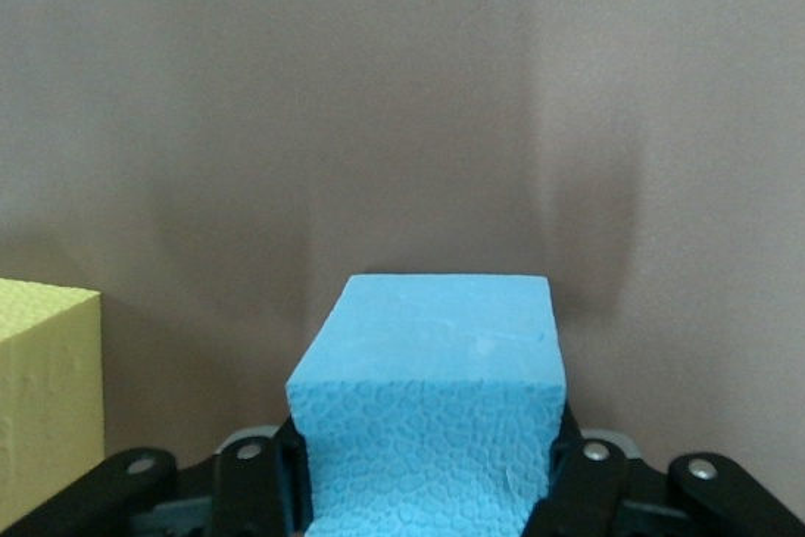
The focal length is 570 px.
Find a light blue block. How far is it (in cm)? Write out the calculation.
Pixel: (427, 390)
Opposite edges: (292, 413), (561, 413)
Apparent size = 561 - 292 = 269 px
Physical size ~ 5.8 cm
Depth = focal length * physical size / apparent size = 570 * 5.8 / 269 = 12.3 cm
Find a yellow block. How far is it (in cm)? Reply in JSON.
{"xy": [50, 324], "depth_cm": 16.3}
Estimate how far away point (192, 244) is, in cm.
17.7
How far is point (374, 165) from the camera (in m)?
0.168
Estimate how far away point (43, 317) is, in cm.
16.2
